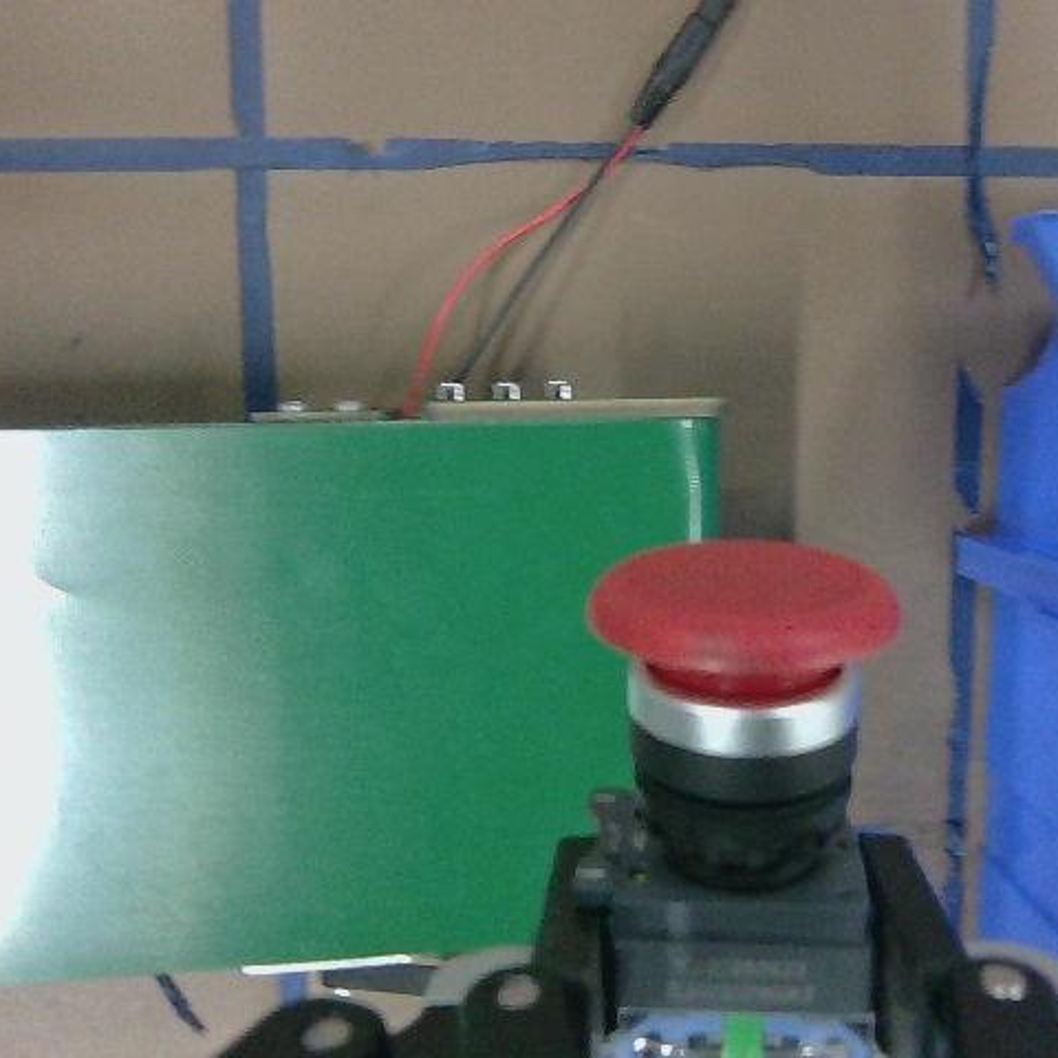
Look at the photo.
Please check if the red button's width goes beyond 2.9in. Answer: no
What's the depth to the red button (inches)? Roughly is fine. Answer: 5
